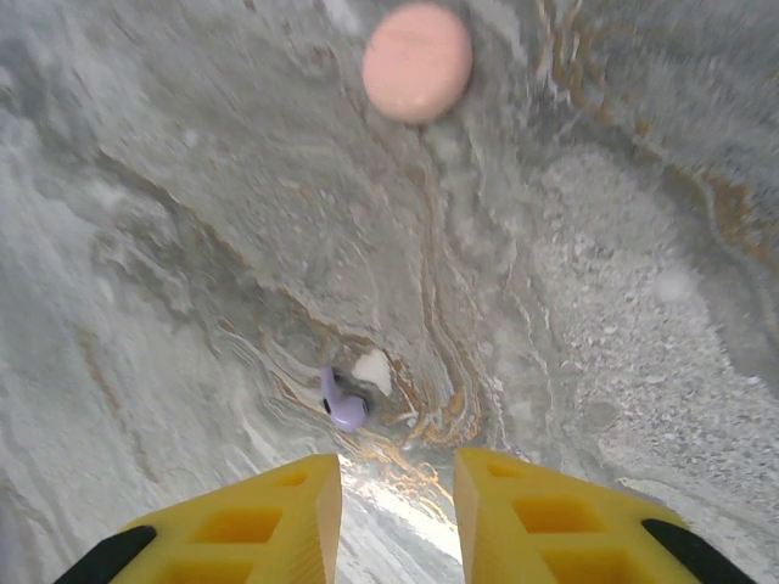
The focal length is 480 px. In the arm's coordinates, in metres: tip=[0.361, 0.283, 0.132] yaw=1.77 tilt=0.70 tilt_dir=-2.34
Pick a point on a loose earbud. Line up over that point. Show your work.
Loose earbud: at (347, 414)
Spot straight below the gripper: (514, 406)
Offset right in the picture ~ -0.073 m
Offset up in the picture ~ -0.005 m
Picture right, in the arm's axes = (cos(yaw), sin(yaw)) = (cos(1.77), sin(1.77)) = (-0.198, 0.980)
Picture up, in the arm's axes = (-sin(yaw), cos(yaw)) = (-0.980, -0.198)
Move = offset right * picture right + offset up * picture up = -0.073 * (-0.198, 0.980) + (-0.005) * (-0.980, -0.198) = (0.019, -0.071) m
New position = tip + move = (0.361, 0.283) + (0.019, -0.071) = (0.380, 0.212) m
Length of the move = sqrt(0.019**2 + (-0.071)**2) = 0.073 m
Lined up to begin with (within 0.02 m)? 0.073 >= 0.02, so no
